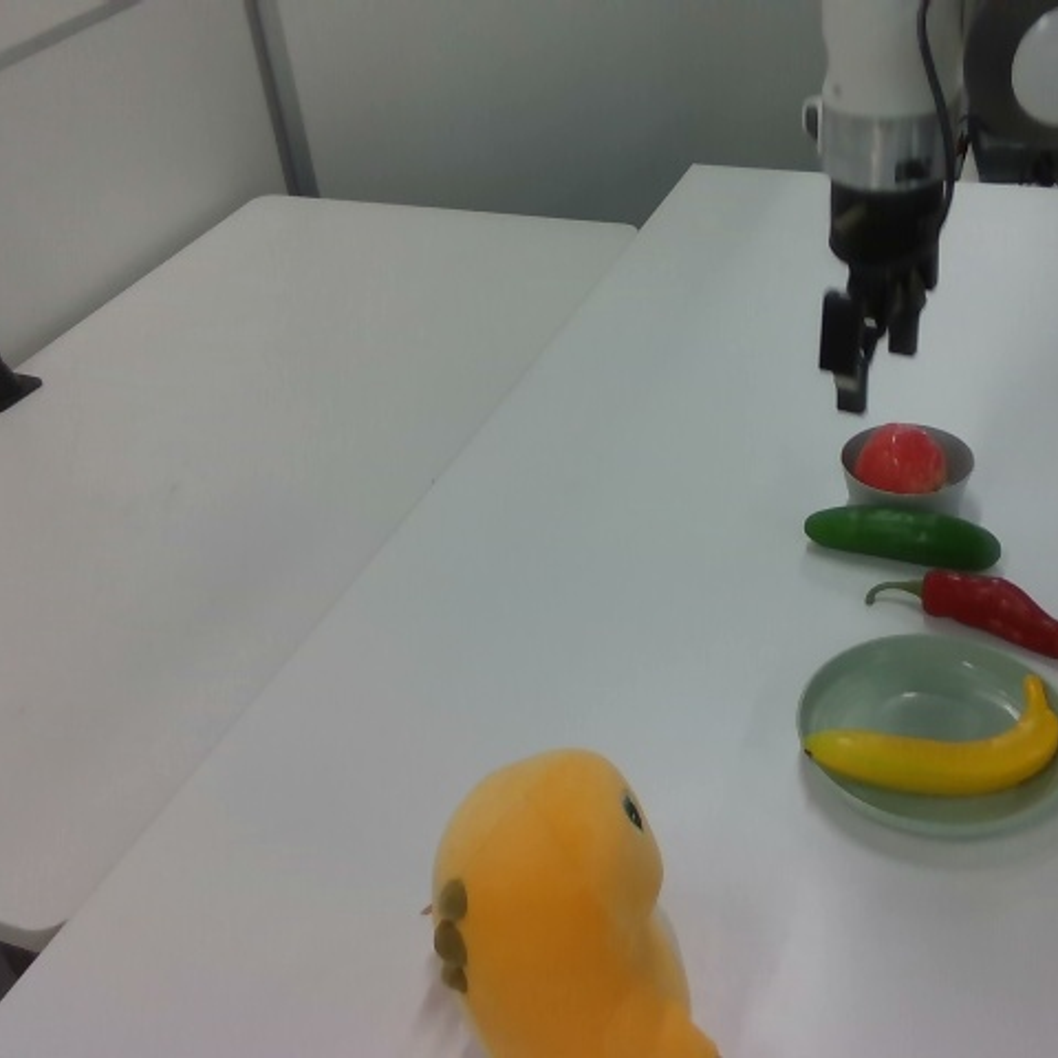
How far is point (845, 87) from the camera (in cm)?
84.3
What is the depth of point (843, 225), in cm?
90.6
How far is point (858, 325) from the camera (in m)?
0.91
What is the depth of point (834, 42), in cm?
83.2
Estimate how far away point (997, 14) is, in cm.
73.2
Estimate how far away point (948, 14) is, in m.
0.81
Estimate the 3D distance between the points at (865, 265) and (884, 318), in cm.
4.3
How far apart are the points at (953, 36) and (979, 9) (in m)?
0.07
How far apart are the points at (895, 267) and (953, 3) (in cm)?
18.8
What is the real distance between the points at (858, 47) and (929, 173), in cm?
9.6
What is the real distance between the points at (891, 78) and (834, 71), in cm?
4.1
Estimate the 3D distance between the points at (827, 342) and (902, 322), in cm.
12.3
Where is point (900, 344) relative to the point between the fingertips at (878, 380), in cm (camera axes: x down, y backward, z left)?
-3.0, -2.4, -2.1
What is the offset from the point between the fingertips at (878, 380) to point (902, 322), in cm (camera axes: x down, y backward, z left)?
-4.5, -1.2, -2.1
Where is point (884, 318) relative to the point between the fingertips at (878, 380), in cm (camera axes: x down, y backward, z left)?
-3.5, 7.2, 0.9
